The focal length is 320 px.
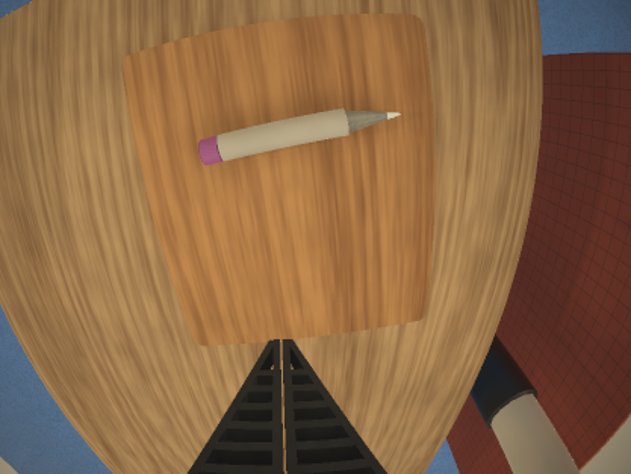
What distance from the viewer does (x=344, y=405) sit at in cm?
33.6

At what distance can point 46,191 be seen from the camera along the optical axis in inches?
8.27

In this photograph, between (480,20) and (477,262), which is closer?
(480,20)

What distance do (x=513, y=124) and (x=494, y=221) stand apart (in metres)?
0.09

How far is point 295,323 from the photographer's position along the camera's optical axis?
0.28m

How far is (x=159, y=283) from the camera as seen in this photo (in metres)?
0.26

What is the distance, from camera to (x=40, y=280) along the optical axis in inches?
9.56

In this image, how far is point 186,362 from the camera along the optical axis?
0.29 metres

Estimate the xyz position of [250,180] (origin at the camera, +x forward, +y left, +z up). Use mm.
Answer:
(225, 47, 40)

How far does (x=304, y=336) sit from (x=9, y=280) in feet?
1.11

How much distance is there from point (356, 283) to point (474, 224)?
0.12 m

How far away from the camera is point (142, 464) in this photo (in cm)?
38.9

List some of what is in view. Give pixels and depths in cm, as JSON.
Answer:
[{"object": "marker", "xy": [286, 134], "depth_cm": 19.7}]

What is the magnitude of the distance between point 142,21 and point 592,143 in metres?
0.65

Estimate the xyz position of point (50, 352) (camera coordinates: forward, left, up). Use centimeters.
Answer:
(28.1, 32.4, -14.5)

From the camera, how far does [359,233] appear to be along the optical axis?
0.25m

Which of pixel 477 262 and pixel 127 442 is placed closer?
pixel 477 262
